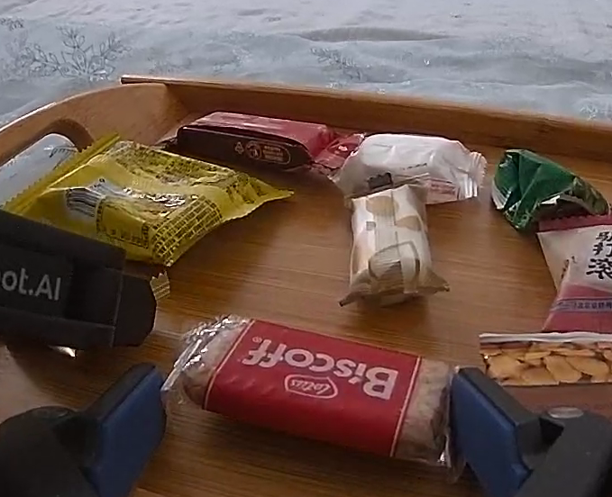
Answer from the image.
Less than 0.16 m between the lens and pixel (13, 276)?
yes
What's the distance from my viewpoint to pixel (89, 281)?
0.108 m
distance pixel (465, 83) and pixel (275, 304)
0.249 m
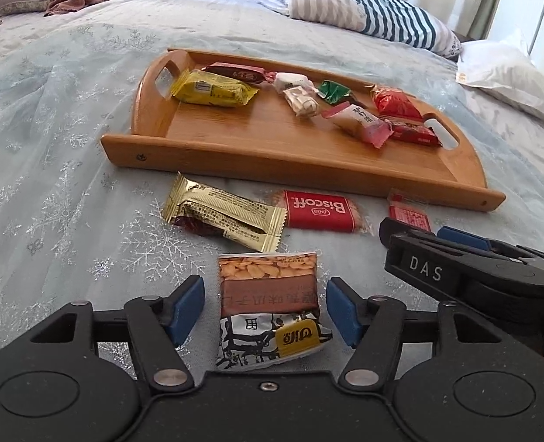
Less than 0.21 m between the lens and pixel (469, 148)?
no
What's the distance from my viewpoint to pixel (149, 214)?
0.197 m
distance pixel (475, 163) and pixel (469, 148)
0.027 m
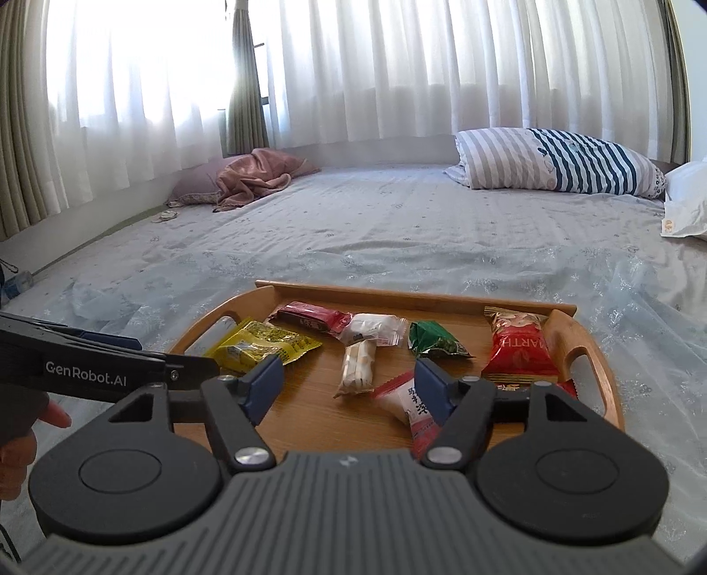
Less than 2 m between the lens and pixel (375, 157)?
yes
What's the distance from my viewpoint to pixel (222, 208)?
0.978 m
distance pixel (375, 157) and pixel (298, 49)
0.725 m
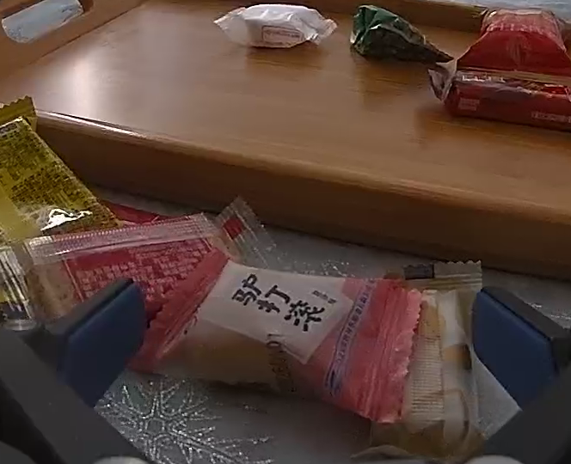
Less than 0.2 m between the lens and pixel (242, 438)?
yes
What's the distance from my viewpoint to pixel (548, 216)?
0.189 m
distance pixel (50, 355) and pixel (242, 438)
0.068 m
